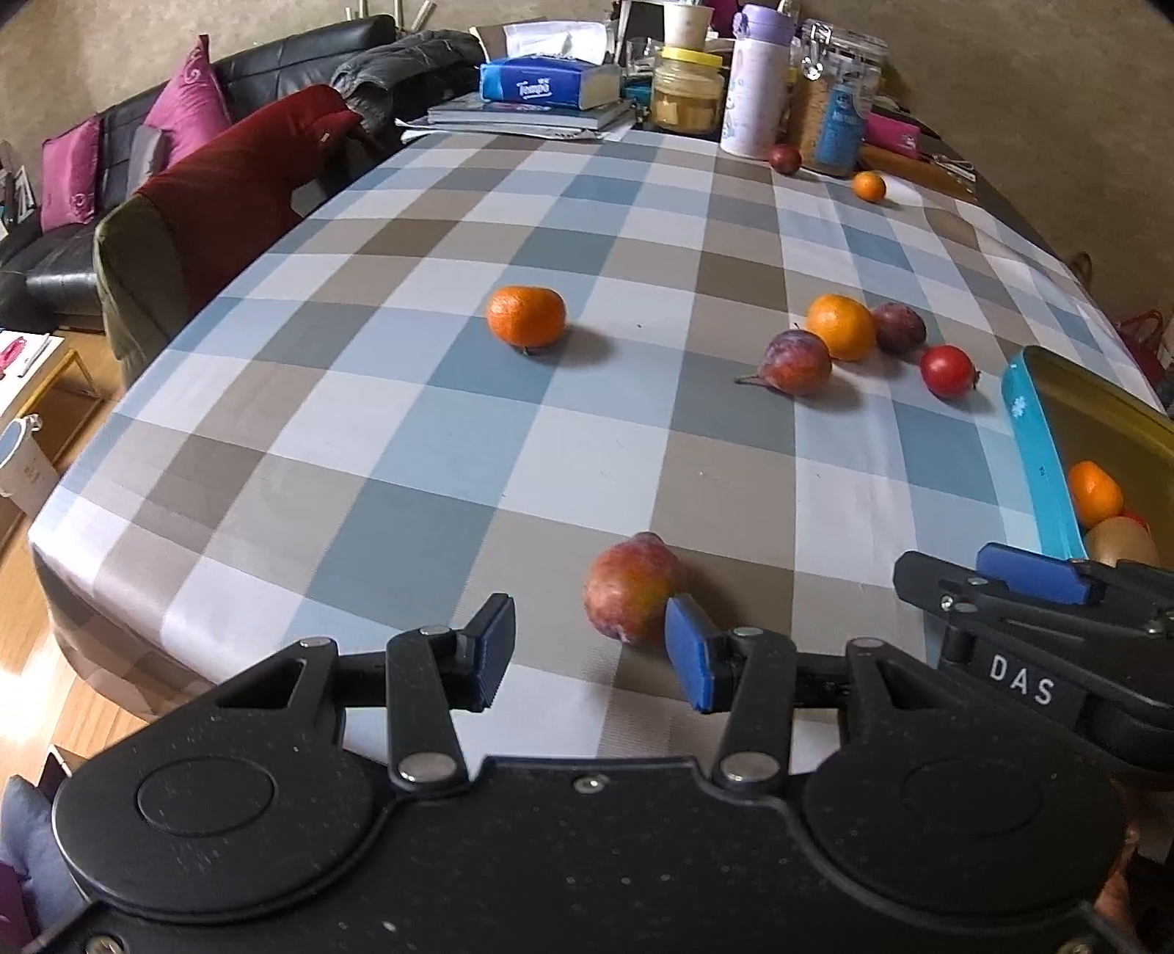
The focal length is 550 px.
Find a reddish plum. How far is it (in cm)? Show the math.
Pixel: (633, 588)
Opposite edges: (607, 635), (657, 536)
Size in pixels = sqrt((657 - 607)**2 + (635 - 536)**2) = 111 px
Actual size ~ 3.9 cm
Depth = focal length * actual size / size in pixels = 550 * 3.9 / 111 = 19.3 cm
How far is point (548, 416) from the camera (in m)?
0.27
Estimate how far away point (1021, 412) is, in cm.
26.3
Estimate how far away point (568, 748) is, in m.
0.17
